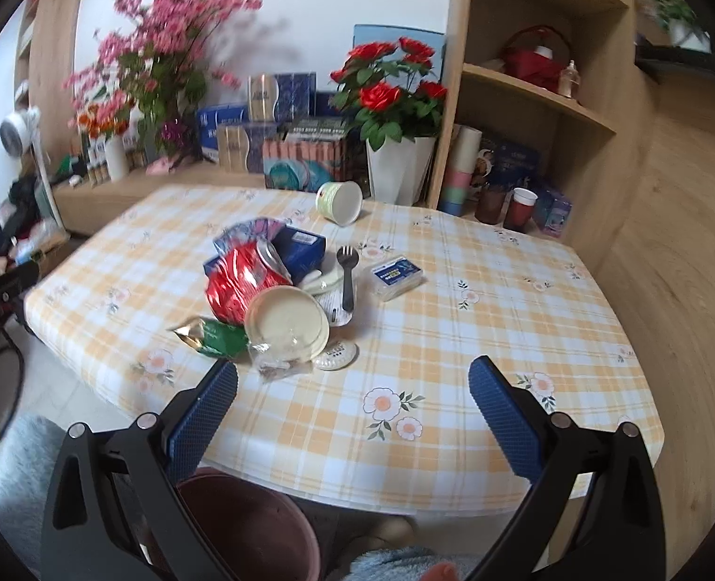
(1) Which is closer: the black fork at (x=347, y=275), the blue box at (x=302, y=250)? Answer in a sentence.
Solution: When the black fork at (x=347, y=275) and the blue box at (x=302, y=250) are compared by distance to the camera, the closer is the black fork.
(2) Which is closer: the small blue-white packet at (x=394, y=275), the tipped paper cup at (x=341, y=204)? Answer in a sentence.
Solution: When the small blue-white packet at (x=394, y=275) and the tipped paper cup at (x=341, y=204) are compared by distance to the camera, the closer is the small blue-white packet.
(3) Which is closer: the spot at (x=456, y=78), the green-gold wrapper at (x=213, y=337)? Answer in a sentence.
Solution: When the spot at (x=456, y=78) and the green-gold wrapper at (x=213, y=337) are compared by distance to the camera, the closer is the green-gold wrapper at (x=213, y=337).
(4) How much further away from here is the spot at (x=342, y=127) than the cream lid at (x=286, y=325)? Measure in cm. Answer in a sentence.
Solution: The extra depth of the spot at (x=342, y=127) over the cream lid at (x=286, y=325) is 40.0 cm.
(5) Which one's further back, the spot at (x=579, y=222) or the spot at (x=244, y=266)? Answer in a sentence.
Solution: For the spot at (x=579, y=222) versus the spot at (x=244, y=266), the deeper object is the spot at (x=579, y=222).
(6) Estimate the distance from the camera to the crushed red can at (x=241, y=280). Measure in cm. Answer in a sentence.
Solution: From where the picture was taken, the crushed red can at (x=241, y=280) is about 31.2 cm away.
